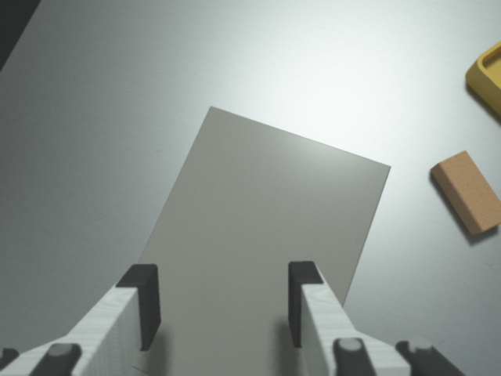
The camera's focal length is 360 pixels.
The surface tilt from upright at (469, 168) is 90 deg.
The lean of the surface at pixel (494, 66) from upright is 90 deg.
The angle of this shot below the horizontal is 74 deg.
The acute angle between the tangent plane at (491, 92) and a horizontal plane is 90 deg.
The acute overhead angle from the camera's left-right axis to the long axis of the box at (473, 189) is 66 deg.
